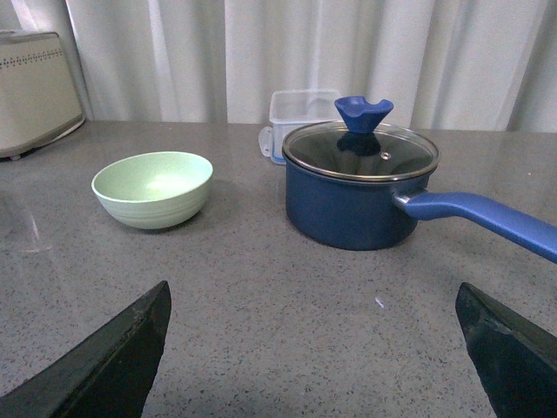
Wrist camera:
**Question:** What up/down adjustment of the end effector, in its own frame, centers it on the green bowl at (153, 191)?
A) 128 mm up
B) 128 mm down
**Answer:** B

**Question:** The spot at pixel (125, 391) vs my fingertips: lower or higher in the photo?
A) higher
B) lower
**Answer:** B

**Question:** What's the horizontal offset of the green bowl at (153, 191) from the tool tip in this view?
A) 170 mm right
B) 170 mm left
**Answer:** B

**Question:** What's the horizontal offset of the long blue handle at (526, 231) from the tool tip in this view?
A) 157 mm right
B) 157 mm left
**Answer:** A

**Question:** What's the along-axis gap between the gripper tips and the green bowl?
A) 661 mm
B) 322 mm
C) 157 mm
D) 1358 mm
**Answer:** B

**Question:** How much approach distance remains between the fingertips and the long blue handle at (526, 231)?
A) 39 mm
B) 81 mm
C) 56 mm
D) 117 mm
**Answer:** D

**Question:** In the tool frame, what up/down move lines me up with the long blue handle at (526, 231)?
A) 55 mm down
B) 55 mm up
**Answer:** A

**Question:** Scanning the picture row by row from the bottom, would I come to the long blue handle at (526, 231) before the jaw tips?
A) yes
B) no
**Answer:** B

